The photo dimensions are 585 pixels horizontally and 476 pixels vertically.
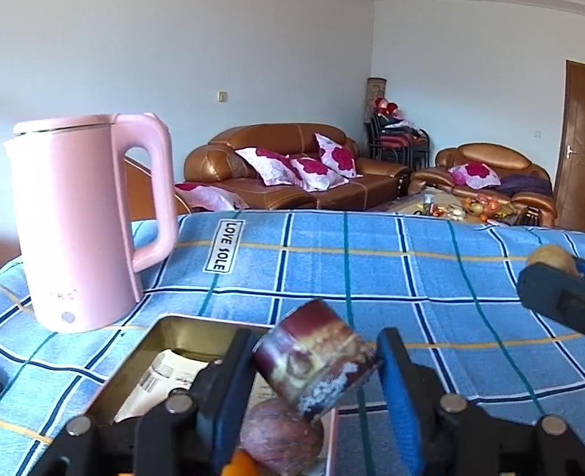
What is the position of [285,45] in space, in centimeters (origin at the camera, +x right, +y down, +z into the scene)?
(-9.2, -190.7, 306.6)

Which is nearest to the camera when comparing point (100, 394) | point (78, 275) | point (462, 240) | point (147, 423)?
point (147, 423)

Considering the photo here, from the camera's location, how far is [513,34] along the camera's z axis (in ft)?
10.062

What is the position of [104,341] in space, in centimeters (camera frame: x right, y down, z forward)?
(-18.6, 9.9, 29.4)

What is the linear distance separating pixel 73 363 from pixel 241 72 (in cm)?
295.5

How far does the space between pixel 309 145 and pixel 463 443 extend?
3224mm

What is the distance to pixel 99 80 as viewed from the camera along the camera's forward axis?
185.6 centimetres

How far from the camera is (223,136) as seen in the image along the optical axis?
2.683 meters

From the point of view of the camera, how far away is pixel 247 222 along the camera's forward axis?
0.476 meters

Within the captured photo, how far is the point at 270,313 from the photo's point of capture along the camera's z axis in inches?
13.95

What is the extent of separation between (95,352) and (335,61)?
4.126 meters

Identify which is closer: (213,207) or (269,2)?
(213,207)

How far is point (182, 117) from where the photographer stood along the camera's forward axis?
2.451m

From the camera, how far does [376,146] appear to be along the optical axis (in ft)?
12.978

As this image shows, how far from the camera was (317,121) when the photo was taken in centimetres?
367.4

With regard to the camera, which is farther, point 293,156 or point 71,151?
point 293,156

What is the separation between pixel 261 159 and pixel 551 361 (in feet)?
7.553

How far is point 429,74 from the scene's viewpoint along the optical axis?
385.8 cm

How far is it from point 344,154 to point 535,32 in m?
2.987

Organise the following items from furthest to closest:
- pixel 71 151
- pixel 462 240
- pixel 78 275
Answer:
pixel 462 240
pixel 78 275
pixel 71 151

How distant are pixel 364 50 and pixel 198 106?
2758 mm

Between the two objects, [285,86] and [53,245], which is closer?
[53,245]

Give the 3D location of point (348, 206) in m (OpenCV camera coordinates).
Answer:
(0.433, -0.241, 2.642)
